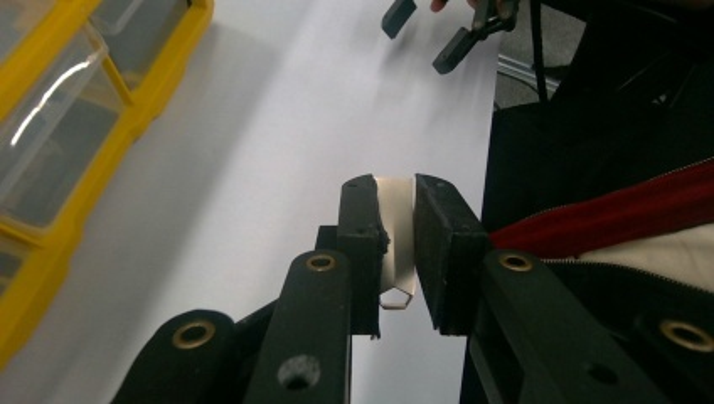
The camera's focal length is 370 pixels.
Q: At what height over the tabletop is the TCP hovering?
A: 19.1 cm
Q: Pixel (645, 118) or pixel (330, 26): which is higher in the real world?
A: pixel (645, 118)
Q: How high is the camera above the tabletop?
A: 29.1 cm
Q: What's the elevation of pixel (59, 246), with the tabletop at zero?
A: 2.2 cm
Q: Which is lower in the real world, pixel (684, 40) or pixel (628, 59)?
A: pixel (628, 59)
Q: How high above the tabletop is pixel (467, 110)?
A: 0.0 cm
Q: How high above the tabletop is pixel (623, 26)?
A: 5.9 cm
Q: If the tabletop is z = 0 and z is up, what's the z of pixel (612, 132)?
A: 2.0 cm
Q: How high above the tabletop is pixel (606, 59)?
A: 1.8 cm
